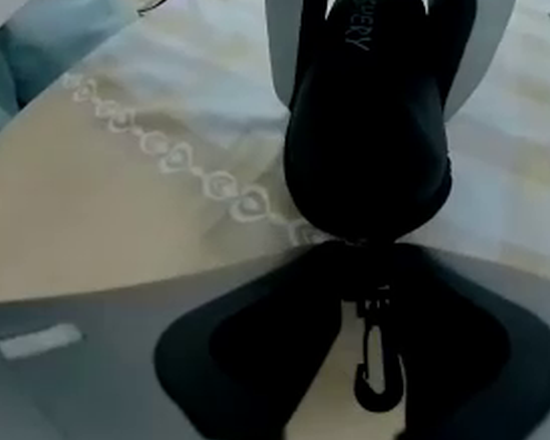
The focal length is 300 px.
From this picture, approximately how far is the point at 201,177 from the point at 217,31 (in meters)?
0.130

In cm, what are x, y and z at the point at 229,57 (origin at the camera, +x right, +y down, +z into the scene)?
(-3.6, -10.7, 19.2)

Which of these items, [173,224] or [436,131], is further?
[173,224]

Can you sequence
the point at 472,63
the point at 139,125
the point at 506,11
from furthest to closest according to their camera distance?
1. the point at 139,125
2. the point at 472,63
3. the point at 506,11

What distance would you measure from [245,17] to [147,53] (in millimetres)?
82

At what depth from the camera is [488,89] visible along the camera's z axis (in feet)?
0.499

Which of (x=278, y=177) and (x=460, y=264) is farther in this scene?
(x=278, y=177)

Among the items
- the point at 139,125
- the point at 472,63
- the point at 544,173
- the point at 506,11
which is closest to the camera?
the point at 506,11

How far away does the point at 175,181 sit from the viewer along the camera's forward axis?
15.7 cm

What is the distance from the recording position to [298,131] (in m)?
0.106

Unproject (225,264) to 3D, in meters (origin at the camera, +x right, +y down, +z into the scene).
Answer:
(-0.021, 0.019, 0.138)

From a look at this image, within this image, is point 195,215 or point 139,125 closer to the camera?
point 195,215

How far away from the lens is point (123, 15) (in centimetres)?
23.5

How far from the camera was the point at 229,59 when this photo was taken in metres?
0.191

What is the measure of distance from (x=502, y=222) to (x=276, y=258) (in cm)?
10.6

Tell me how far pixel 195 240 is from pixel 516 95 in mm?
211

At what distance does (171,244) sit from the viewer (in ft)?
0.475

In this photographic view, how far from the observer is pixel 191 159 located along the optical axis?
161 millimetres

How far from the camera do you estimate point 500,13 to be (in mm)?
80

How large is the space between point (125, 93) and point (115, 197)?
0.251 ft

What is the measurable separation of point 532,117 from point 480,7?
10.2 centimetres

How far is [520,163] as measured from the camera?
0.425 ft

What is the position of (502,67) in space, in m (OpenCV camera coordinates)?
(0.164, -0.102, 0.158)
